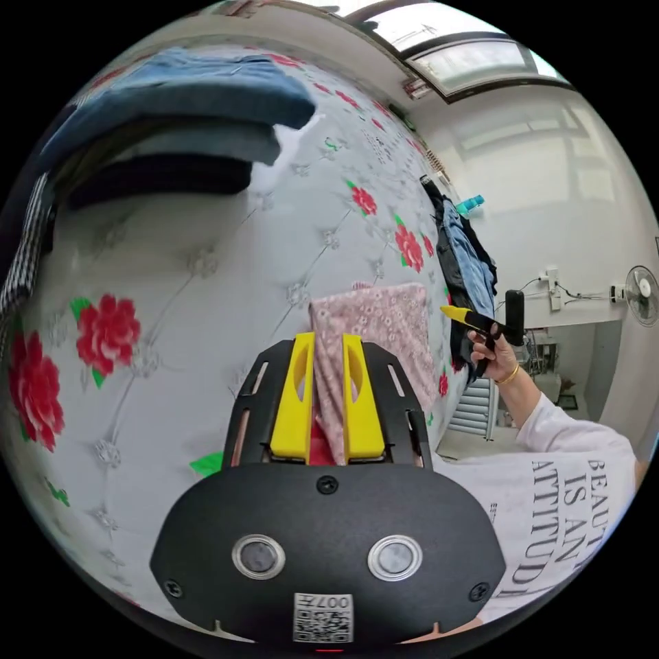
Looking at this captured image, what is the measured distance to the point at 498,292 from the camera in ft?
3.734

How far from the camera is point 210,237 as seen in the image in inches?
6.86

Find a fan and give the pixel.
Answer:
[642,295]

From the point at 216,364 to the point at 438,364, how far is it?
0.526 metres

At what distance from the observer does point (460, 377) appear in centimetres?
61.3

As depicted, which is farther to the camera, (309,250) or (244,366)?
(309,250)

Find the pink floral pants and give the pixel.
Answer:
[388,322]

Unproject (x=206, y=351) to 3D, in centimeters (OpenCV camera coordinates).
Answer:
(-12.3, 1.6, 16.8)

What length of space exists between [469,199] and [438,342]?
1307 millimetres

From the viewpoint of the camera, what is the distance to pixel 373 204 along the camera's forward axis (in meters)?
0.369

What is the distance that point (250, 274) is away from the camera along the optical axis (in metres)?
0.203

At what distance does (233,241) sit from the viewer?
0.627 ft

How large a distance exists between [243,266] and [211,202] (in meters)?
0.096

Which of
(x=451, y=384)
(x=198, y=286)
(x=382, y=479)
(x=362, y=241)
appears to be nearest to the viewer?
(x=382, y=479)

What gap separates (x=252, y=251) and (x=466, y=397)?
1543 mm

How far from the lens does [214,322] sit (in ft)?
0.576

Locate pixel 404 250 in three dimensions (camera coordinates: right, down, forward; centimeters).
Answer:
(18.0, -20.6, 42.4)

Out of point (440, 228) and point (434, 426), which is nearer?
point (434, 426)

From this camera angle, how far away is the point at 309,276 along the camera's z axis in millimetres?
251
